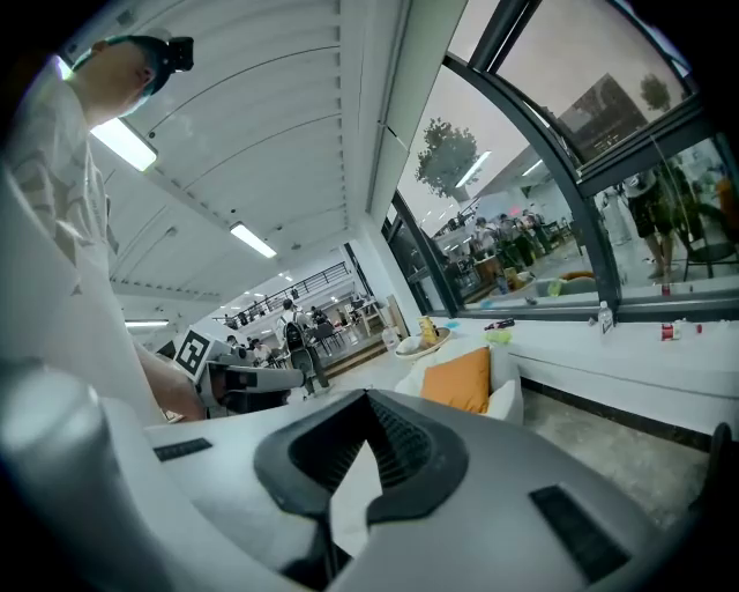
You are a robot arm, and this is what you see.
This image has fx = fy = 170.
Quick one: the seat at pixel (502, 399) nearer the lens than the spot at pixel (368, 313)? yes
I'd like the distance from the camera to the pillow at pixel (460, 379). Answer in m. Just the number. 0.846
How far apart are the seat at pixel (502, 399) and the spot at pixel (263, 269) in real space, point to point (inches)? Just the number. 169.3
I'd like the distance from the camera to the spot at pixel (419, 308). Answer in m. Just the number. 2.938
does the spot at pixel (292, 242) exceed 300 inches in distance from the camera no
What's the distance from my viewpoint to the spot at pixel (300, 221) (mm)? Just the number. 2742
